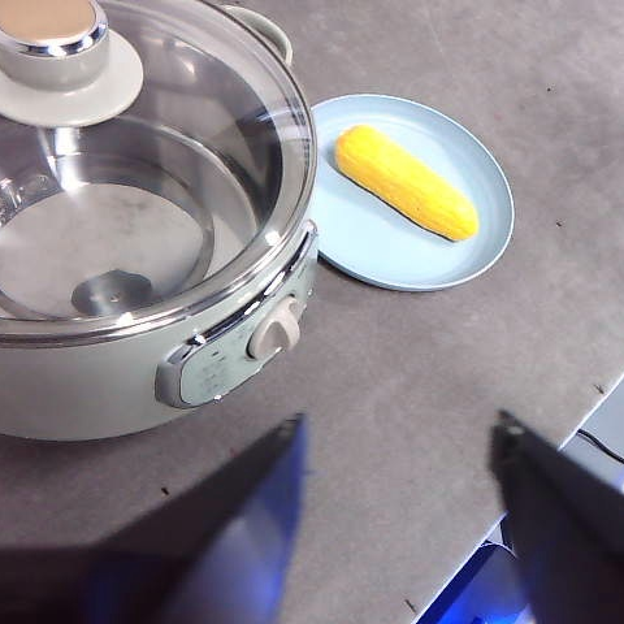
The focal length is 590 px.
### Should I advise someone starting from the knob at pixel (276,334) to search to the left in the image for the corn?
no

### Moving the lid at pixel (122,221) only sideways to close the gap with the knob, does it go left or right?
right

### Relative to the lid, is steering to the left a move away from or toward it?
toward

